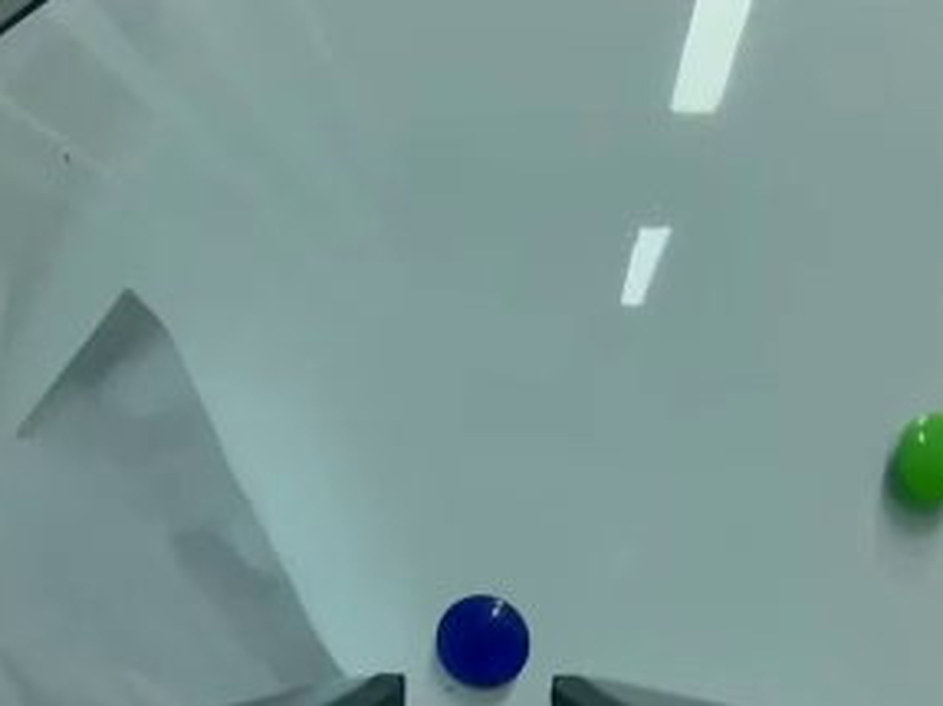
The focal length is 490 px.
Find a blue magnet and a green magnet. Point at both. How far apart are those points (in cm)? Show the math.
Blue magnet: at (481, 641), depth ≈ 15.0 cm
Green magnet: at (928, 458), depth ≈ 13.0 cm
Gap across the image ≈ 15.9 cm
Depth gap = 15.0 - 13.0 = 2.0 cm
Distance = √(gap across the image² + depth gap²) = √(15.9² + 2.0²) = 16.0 cm
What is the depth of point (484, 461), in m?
0.161
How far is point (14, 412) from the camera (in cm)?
21.0
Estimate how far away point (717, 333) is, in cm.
15.3
